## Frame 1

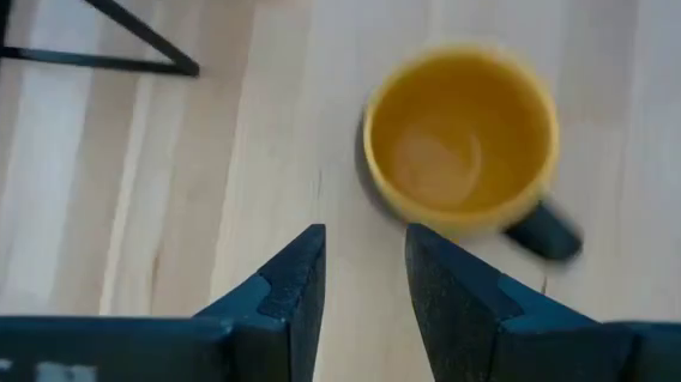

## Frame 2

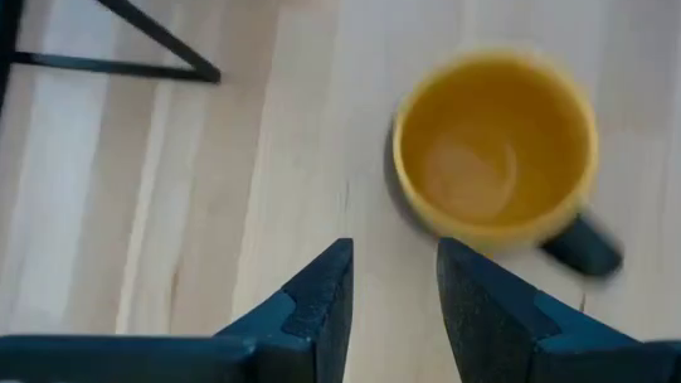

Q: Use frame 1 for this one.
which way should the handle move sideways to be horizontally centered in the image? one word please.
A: Left
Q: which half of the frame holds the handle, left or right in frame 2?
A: Right
